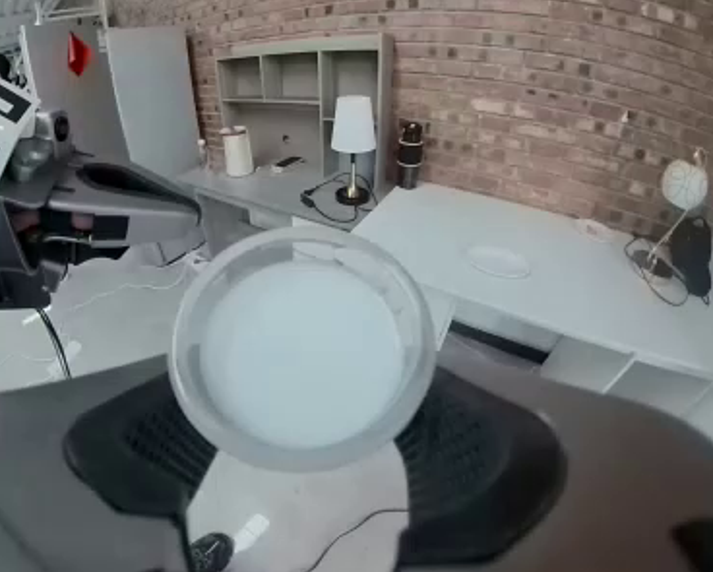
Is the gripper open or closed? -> It is partly open, with its two fingers apart around a round, whitish object.
Range to the white cup near (303, 346), in inches? Roughly is fine. -> 3 inches
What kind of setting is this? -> A room with desks and a brick wall
Which one is farther, camera-wise: the dish near (496, 262) or the spot at (328, 78)? -> the spot at (328, 78)
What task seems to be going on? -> The gripper seems to be holding a round, whitish container, perhaps to move it somewhere.
